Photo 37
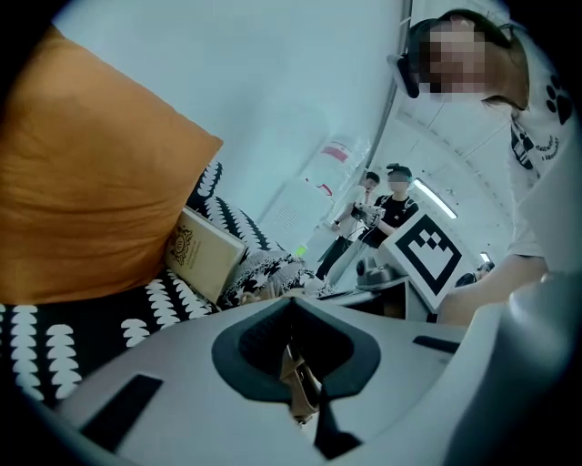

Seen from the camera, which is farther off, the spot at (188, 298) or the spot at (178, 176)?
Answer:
the spot at (188, 298)
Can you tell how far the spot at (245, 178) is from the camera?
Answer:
58.4 cm
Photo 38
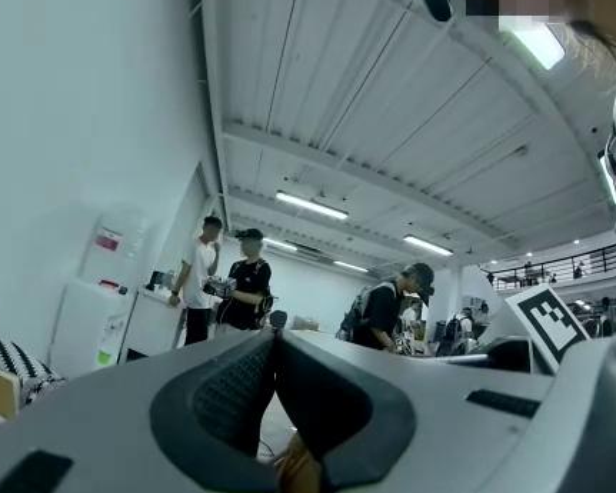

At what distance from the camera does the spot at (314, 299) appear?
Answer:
490.1 cm
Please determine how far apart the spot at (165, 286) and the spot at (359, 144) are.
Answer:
281.3 cm
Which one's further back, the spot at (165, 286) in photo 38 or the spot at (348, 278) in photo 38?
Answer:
the spot at (348, 278) in photo 38
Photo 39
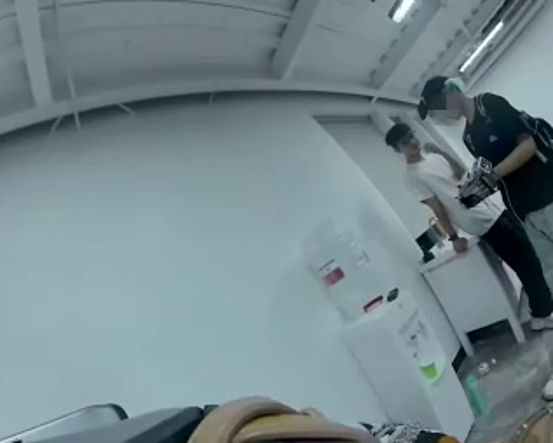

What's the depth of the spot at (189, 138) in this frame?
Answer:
169.0 cm
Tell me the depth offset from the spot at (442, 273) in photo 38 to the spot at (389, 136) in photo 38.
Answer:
-322.9 cm
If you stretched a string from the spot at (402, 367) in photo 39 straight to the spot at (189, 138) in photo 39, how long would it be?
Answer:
177.9 cm
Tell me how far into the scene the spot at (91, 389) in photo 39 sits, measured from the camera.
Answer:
67.6 cm
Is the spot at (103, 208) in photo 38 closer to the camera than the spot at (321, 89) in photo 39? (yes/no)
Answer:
yes
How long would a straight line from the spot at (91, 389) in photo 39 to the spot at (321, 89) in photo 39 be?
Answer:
317.2 cm
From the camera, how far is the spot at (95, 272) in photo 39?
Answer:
93.7 cm
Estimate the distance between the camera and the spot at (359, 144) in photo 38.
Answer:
230.4 cm
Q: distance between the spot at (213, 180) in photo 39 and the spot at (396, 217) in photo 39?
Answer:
156.2 cm
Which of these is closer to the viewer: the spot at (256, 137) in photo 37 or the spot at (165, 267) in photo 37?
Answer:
the spot at (165, 267) in photo 37
